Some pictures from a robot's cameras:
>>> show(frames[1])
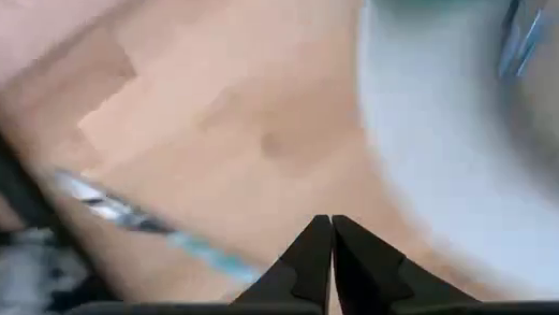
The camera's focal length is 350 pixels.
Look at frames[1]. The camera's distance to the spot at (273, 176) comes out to 10 inches.
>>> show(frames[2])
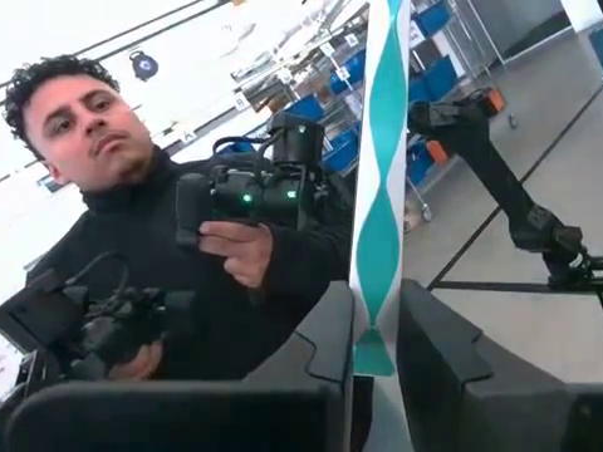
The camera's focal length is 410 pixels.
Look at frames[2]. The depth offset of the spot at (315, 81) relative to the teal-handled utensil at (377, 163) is 144 inches.
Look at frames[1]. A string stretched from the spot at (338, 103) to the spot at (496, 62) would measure 4 inches.
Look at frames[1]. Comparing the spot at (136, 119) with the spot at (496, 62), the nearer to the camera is the spot at (496, 62).
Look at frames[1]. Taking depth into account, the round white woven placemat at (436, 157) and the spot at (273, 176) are 5 inches apart.
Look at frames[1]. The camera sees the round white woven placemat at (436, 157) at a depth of 10 inches.
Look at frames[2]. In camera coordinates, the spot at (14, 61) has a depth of 111 inches.
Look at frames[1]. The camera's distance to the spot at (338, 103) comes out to 10 inches.
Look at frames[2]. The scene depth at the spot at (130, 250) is 26 inches.
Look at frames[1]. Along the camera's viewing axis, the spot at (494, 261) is 10 inches out.
